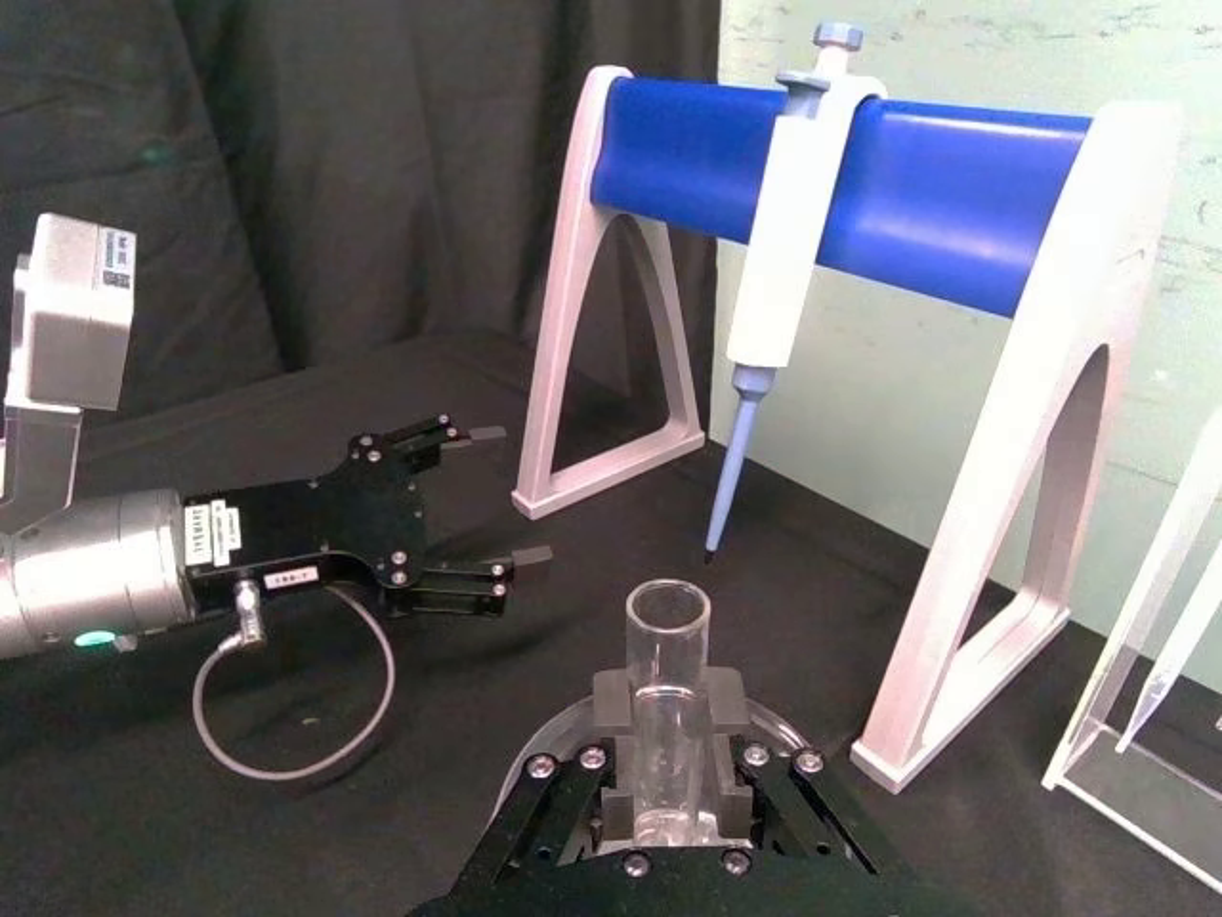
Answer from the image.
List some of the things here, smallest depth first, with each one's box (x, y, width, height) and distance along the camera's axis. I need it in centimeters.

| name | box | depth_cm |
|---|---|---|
| blue pipette stand | [514, 69, 666, 722] | 26.0 |
| clear acrylic stand | [1043, 411, 179, 483] | 31.7 |

